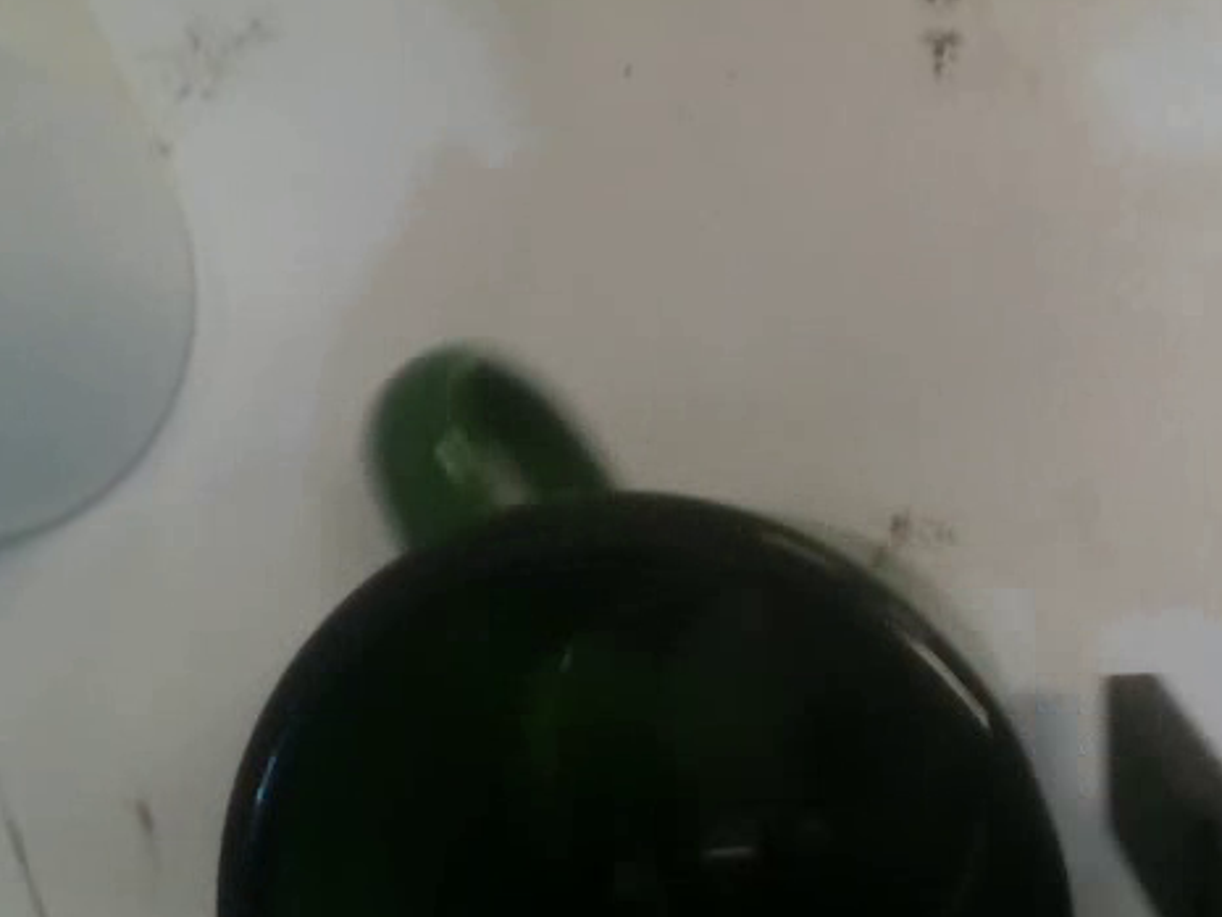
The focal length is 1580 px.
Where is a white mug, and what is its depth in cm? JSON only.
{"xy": [24, 256], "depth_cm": 21.2}
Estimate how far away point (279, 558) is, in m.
0.261
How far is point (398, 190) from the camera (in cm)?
25.4
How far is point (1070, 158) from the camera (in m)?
0.233
